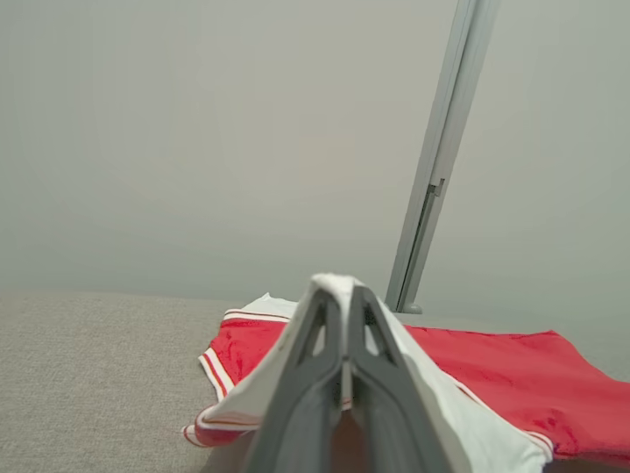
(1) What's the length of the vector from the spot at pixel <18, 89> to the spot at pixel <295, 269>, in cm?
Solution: 50.0 centimetres
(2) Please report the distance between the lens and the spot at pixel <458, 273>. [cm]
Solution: 86.2 centimetres
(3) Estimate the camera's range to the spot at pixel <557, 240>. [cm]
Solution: 85.5 centimetres
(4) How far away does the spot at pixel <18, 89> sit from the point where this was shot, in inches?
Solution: 26.0 inches
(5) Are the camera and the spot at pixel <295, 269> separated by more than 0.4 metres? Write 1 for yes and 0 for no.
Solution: 1
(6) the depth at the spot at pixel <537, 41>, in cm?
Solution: 73.0 centimetres
